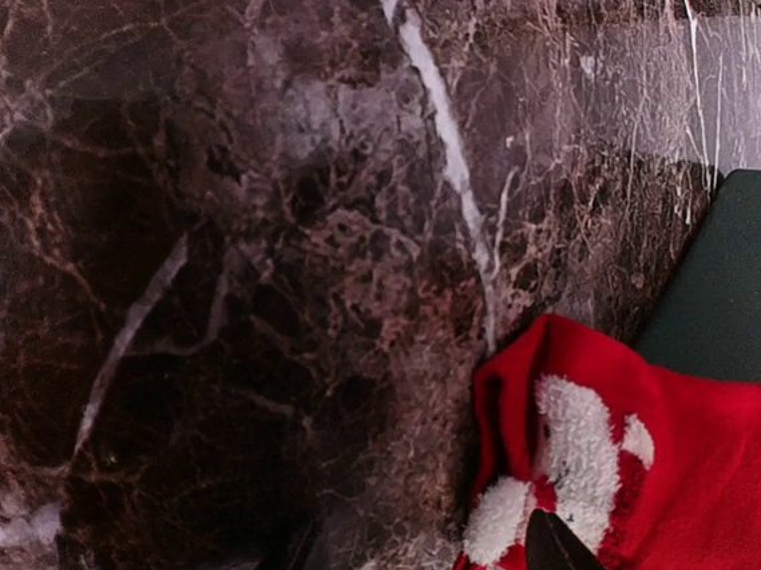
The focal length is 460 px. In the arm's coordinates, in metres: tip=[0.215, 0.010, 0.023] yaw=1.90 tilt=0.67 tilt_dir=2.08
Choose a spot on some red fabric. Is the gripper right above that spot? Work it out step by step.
Red fabric: pixel (712, 526)
Spot straight below the gripper: (379, 491)
Offset right in the image ≈ 0.052 m
Offset up in the image ≈ -0.004 m
Image right, in the arm's axes = (cos(yaw), sin(yaw)) = (cos(1.90), sin(1.90)) = (-0.323, 0.946)
Image up, in the arm's axes = (-sin(yaw), cos(yaw)) = (-0.946, -0.323)
Move = offset right · image right + offset up · image up = 0.052 · (-0.323, 0.946) + (-0.004) · (-0.946, -0.323) = (-0.013, 0.050) m
Goal = tip + move = (0.215, 0.010) + (-0.013, 0.050) = (0.202, 0.060) m
Length of the move = √((-0.013)² + 0.050²) = 0.052 m
Lined up (within 0.02 m)? 0.052 ≥ 0.02, so no
